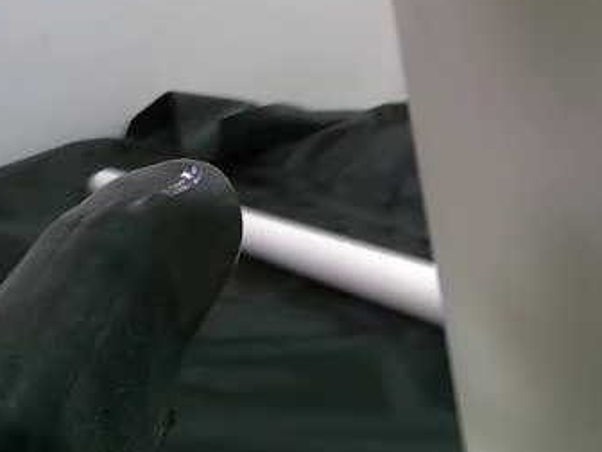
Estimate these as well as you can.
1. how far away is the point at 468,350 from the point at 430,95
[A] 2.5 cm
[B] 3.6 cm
B
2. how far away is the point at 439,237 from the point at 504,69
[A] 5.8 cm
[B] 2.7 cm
B
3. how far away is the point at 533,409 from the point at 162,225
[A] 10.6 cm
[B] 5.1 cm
B
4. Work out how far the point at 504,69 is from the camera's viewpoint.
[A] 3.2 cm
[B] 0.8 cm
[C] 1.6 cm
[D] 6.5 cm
D
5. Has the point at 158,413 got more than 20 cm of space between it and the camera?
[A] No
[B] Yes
A
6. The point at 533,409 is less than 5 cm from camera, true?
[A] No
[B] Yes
A
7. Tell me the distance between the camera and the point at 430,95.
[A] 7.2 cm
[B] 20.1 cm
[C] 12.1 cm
A
